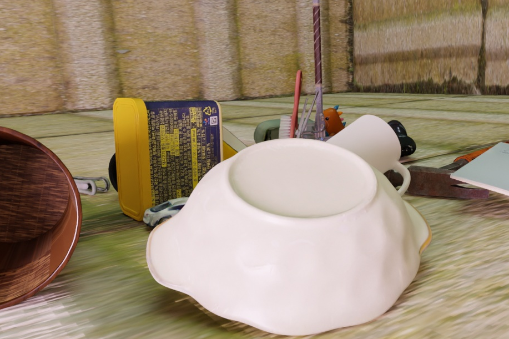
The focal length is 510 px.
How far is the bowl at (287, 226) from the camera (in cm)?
37.7
